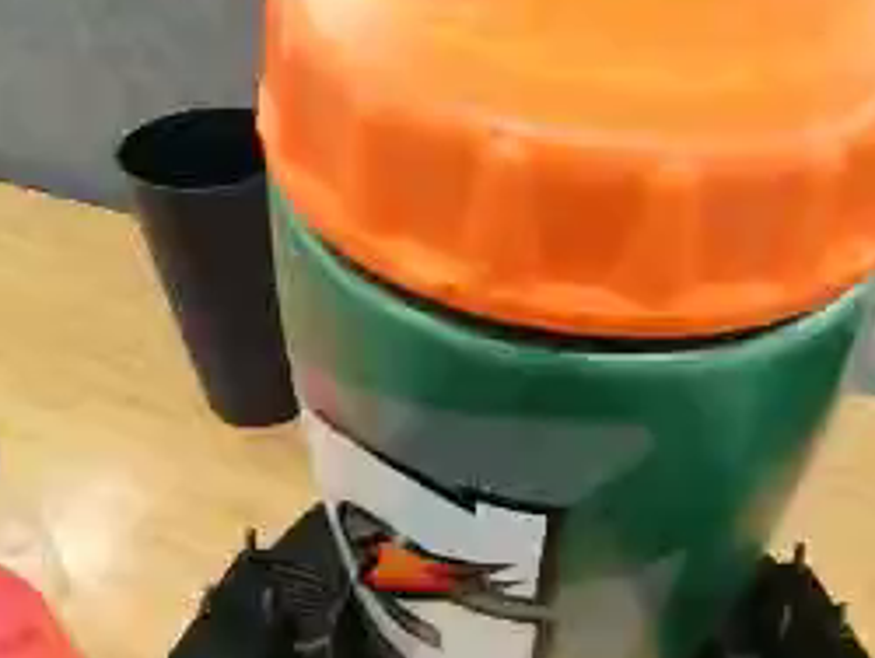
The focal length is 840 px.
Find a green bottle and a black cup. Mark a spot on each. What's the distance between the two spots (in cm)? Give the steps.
Green bottle: pixel (596, 110), depth ≈ 6.2 cm
Black cup: pixel (190, 162), depth ≈ 45.0 cm
Difference in the image plane ≈ 20.5 cm
Depth difference = 45.0 − 6.2 = 38.8 cm
Distance = √(difference in the image plane² + depth difference²) = √(20.5² + 38.8²) = 43.9 cm
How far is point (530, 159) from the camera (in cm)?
6.1
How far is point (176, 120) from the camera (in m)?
0.440
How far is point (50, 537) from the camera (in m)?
0.411
